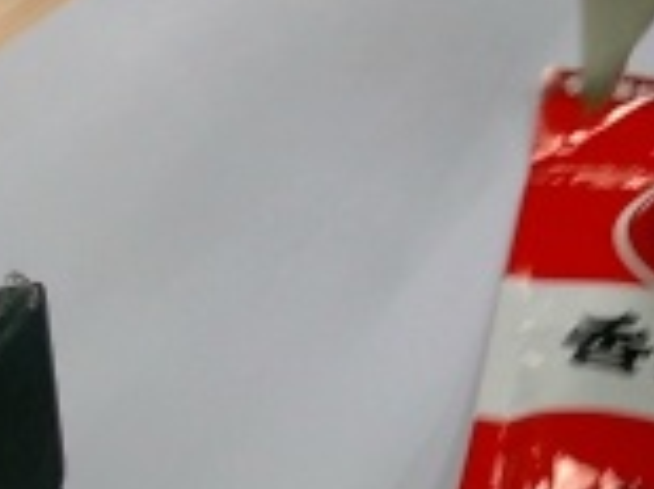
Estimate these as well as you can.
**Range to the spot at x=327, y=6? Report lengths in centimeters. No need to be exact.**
44 cm.

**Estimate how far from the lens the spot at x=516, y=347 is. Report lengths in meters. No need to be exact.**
0.28 m.

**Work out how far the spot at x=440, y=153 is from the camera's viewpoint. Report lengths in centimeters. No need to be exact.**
35 cm.

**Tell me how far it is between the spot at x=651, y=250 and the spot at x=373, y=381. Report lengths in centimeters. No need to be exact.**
10 cm.

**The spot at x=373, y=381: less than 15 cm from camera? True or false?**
False.

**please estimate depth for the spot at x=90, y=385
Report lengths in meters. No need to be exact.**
0.31 m.

